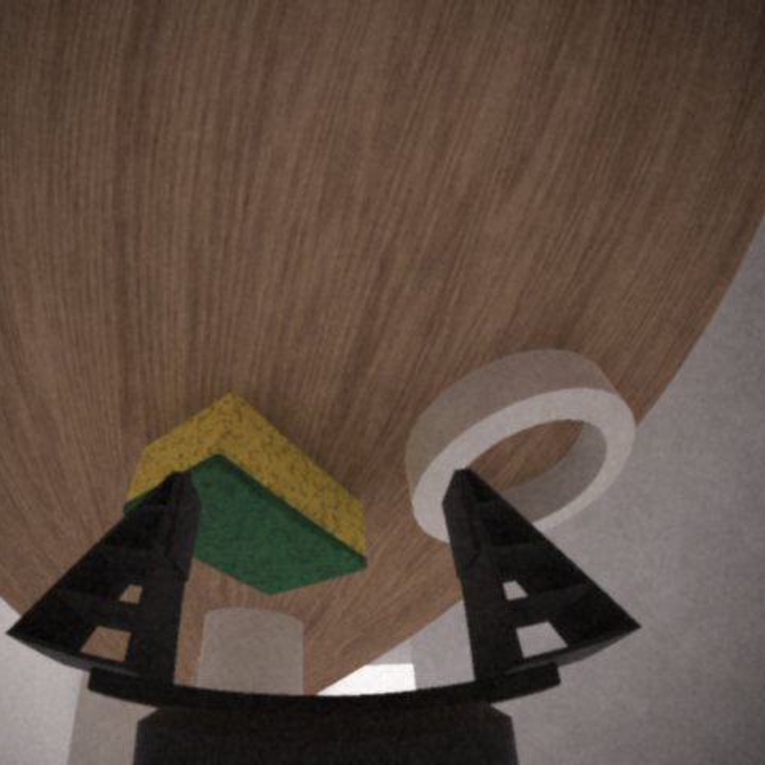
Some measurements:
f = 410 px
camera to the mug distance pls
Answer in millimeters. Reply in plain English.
266 mm, roughly.

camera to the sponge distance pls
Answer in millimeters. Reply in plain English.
134 mm, roughly.

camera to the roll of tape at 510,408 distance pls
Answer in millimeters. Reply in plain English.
128 mm, roughly.

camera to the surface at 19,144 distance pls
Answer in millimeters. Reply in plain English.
88 mm, roughly.

